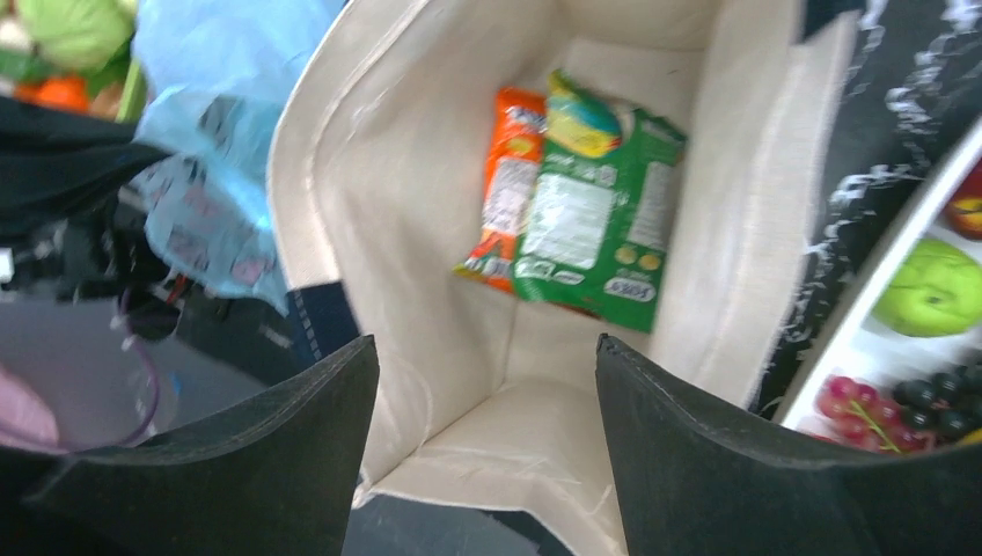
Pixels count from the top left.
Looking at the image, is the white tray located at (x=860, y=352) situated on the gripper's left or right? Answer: right
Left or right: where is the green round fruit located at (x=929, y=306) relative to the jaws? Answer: right
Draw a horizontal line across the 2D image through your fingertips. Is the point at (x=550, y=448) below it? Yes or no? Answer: yes
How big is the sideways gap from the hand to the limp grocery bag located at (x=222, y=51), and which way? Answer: left 18.2 centimetres
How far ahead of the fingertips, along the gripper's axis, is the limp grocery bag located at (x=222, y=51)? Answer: 26.6 centimetres
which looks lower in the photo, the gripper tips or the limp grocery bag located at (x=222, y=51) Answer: the gripper tips
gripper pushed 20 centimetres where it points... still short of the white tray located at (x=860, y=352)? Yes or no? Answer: no
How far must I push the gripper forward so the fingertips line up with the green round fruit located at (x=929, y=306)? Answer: 10.9 centimetres
